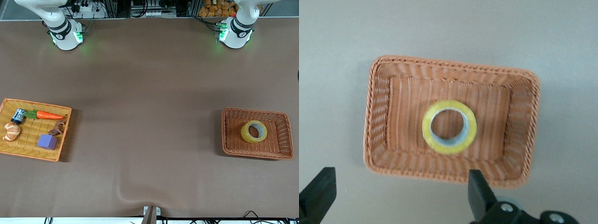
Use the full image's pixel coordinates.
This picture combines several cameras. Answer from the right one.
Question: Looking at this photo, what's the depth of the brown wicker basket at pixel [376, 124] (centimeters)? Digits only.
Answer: 48.9

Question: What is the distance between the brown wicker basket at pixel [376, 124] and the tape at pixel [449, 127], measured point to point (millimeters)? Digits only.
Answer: 165

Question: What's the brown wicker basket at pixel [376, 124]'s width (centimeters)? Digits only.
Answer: 24.4

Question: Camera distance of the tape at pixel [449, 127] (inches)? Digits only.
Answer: 20.4

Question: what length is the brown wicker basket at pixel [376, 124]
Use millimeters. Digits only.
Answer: 347

